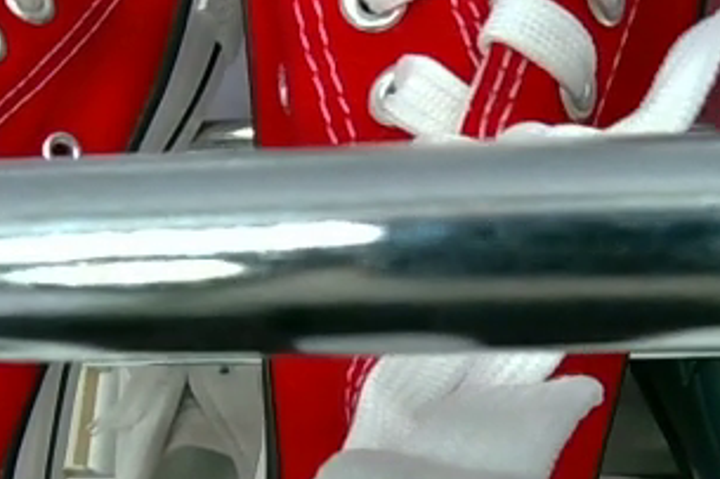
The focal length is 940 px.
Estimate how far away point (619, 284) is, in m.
0.069
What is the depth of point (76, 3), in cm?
19.1
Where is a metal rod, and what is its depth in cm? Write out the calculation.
Pixel: (414, 256)
Edges: (410, 144), (415, 350)
Span in the image = sqrt((415 - 410)^2 + (350 - 144)^2) = 206 px
True span: about 1.6 cm
Distance = focal length * true span / span in the image = 940 * 1.6 / 206 = 7.3 cm
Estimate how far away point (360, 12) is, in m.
0.140
